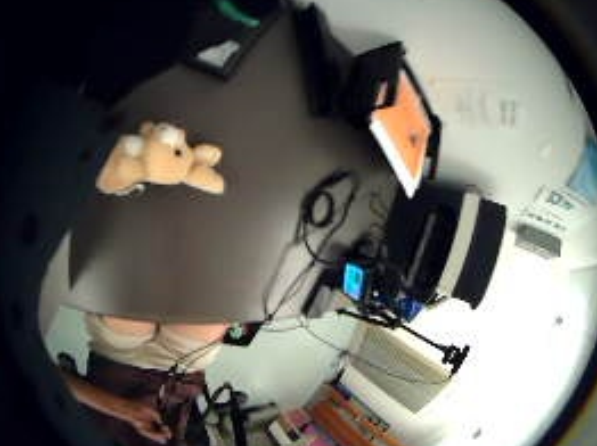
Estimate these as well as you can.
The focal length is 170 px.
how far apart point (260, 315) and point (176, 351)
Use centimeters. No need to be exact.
Looks like 30 centimeters.

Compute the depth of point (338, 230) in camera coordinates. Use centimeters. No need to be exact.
Somewhere near 44 centimeters.

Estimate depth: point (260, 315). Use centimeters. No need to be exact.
36 centimeters, roughly.

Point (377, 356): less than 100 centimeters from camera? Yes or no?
No

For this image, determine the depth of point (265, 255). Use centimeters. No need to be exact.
The depth is 33 centimeters.

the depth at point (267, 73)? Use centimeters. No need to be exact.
25 centimeters or so.

